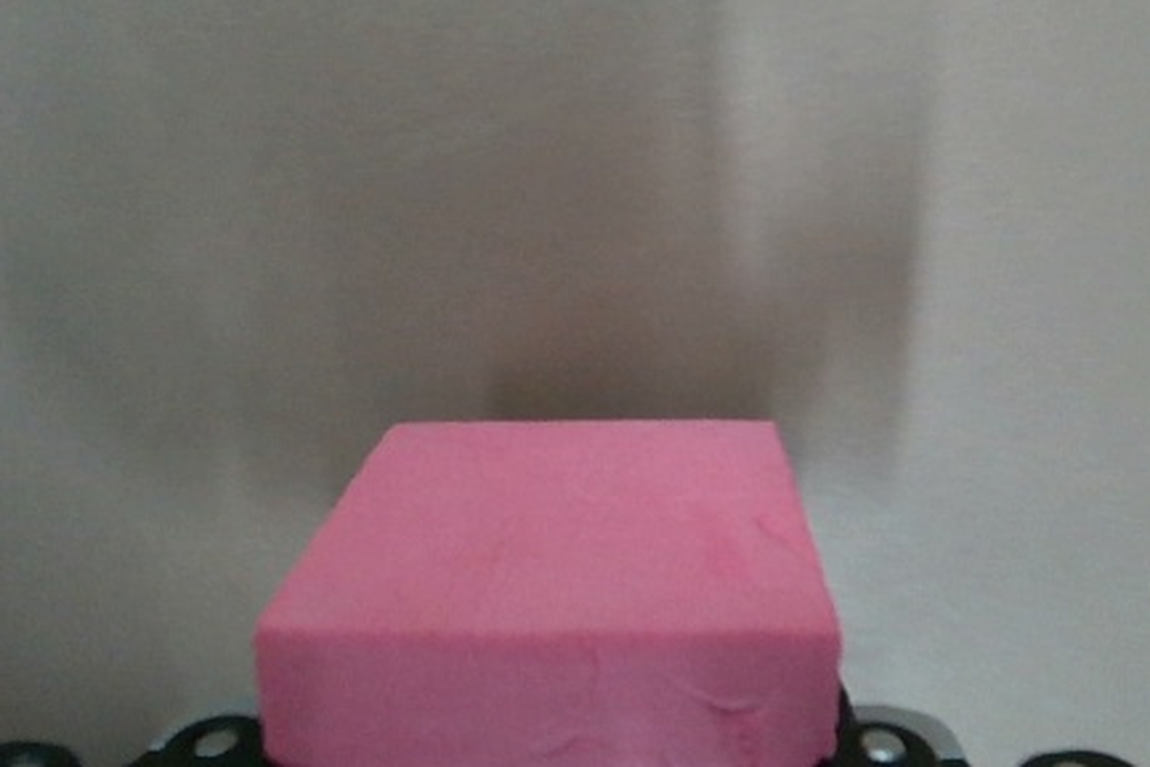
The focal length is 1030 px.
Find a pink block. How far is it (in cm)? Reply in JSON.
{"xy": [545, 654], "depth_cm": 10.3}
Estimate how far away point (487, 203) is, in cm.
15.9
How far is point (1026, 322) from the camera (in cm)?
16.5
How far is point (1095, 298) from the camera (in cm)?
16.4
